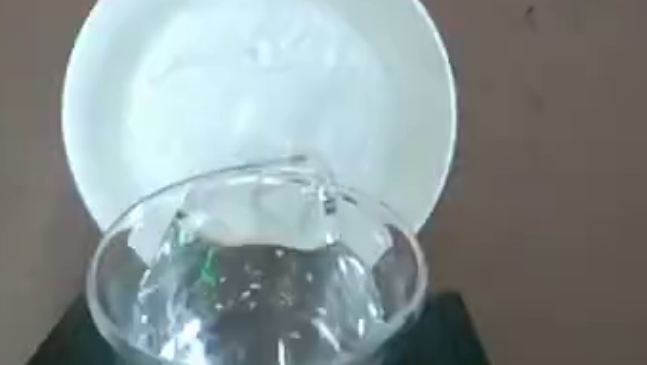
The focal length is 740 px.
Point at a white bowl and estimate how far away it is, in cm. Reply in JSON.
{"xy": [249, 41], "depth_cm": 26.6}
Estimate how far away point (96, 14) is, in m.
0.22
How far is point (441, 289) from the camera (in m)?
0.27
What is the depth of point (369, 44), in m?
0.25
